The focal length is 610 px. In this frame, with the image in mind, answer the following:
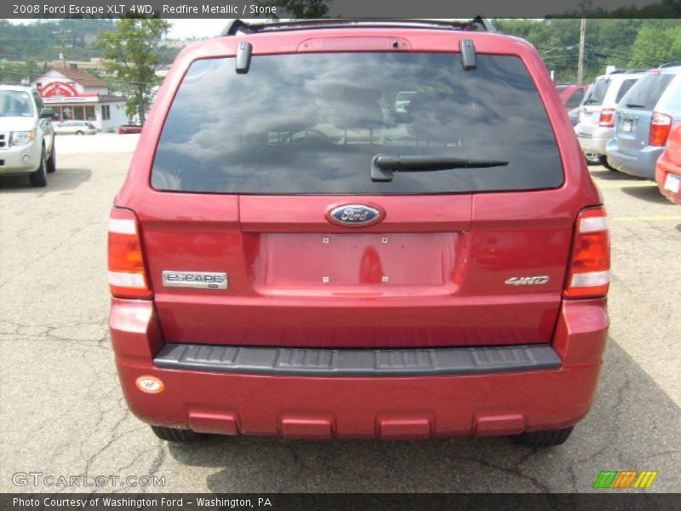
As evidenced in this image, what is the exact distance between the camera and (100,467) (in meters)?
2.96

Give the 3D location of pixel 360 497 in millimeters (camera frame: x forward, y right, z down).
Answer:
(2734, 90, 1093)

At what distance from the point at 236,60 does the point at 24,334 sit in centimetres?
323

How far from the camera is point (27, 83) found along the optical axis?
14.5 metres

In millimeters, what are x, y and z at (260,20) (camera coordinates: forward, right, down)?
(3492, -464, -1357)

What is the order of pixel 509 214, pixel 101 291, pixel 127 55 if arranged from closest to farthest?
pixel 509 214 < pixel 101 291 < pixel 127 55

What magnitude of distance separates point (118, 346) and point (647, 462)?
99.2 inches

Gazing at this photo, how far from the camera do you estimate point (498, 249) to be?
2293 mm

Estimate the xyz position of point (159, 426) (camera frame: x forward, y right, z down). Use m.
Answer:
(2.66, -0.80, 0.75)

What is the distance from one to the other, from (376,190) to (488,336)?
0.72 meters

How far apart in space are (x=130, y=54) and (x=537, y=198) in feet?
201

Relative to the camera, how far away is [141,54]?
5672 centimetres

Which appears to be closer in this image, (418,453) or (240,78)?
(240,78)

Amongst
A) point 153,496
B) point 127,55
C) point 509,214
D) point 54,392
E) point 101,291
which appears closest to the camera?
point 509,214

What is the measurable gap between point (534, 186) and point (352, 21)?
4.37ft

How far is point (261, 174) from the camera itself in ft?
7.55

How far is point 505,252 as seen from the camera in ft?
7.54

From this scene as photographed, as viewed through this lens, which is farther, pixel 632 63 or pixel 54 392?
pixel 632 63

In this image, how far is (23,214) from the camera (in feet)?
29.4

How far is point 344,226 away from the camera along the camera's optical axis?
7.38 feet

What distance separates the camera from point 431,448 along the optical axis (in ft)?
10.2

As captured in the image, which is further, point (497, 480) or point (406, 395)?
point (497, 480)

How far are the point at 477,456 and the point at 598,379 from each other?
86 centimetres
